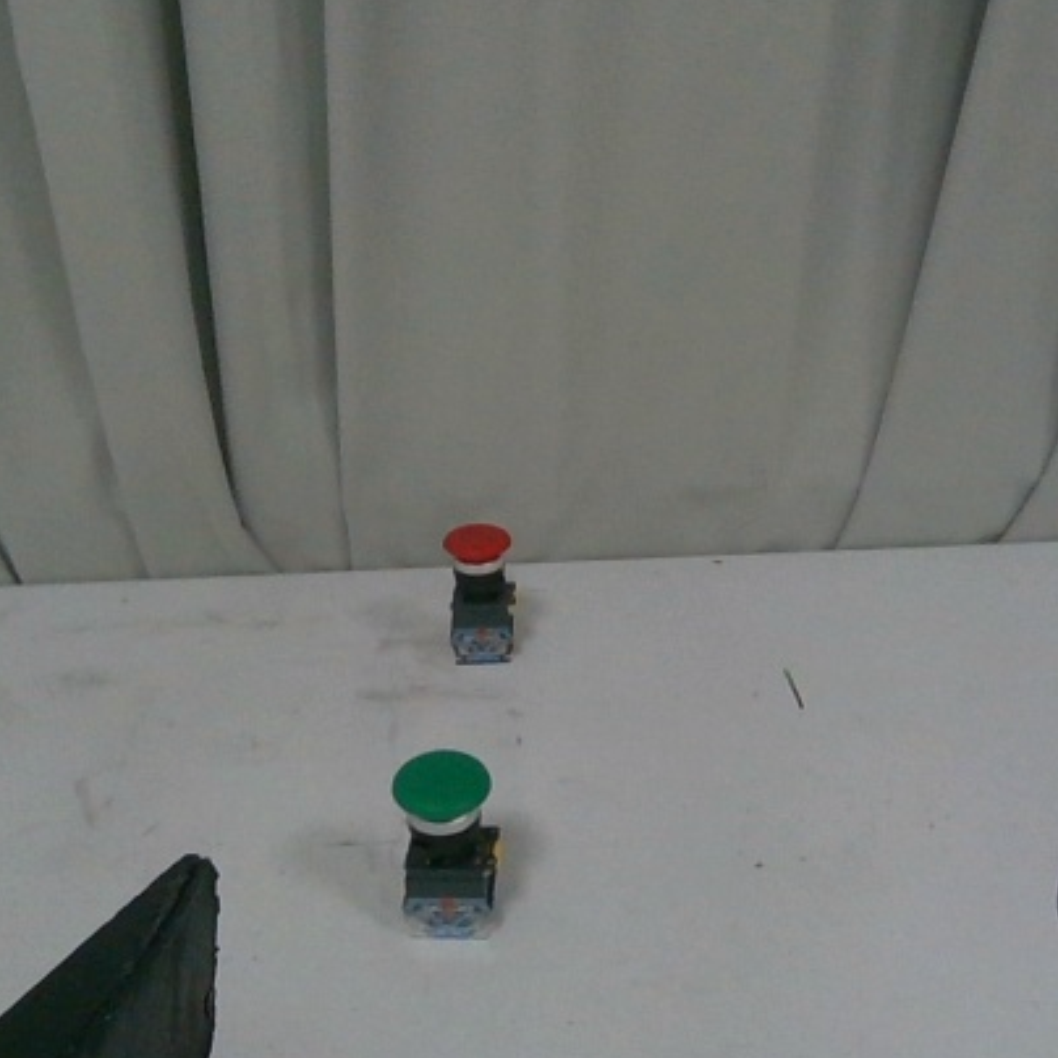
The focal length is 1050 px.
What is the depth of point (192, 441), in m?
0.634
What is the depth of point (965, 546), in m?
0.724
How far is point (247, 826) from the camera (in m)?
0.499
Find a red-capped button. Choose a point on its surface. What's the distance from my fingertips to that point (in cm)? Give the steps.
Where the fingertips would meet: at (599, 859), depth ≈ 10.0 cm
Red-capped button: at (477, 546), depth ≈ 58.0 cm
Ahead = object depth − fingertip depth = 58.0 − 10.0 = 48.0 cm
Right of the fingertips ≈ -3.0 cm
Down from the fingertips ≈ -6.7 cm
Straight-line distance = √(ahead² + right² + down²) = √(48.0² + (-3.0)² + (-6.7)²) = 48.6 cm
